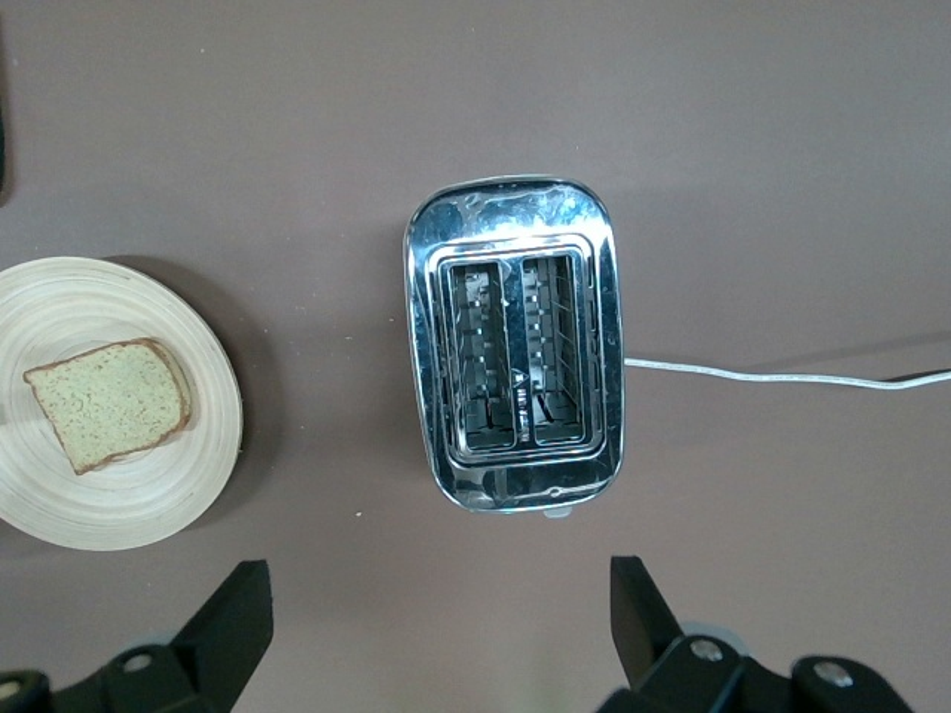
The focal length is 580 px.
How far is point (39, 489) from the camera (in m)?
0.600
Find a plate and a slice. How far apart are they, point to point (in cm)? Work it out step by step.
Plate: at (64, 305), depth ≈ 56.1 cm
Slice: at (113, 400), depth ≈ 57.9 cm
Offset in the image plane ≈ 10.2 cm
Depth offset = 57.9 - 56.1 = 1.8 cm
Distance = √(offset in the image plane² + depth offset²) = √(10.2² + 1.8²) = 10.4 cm
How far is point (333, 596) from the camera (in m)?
0.654
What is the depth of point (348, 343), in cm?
60.0
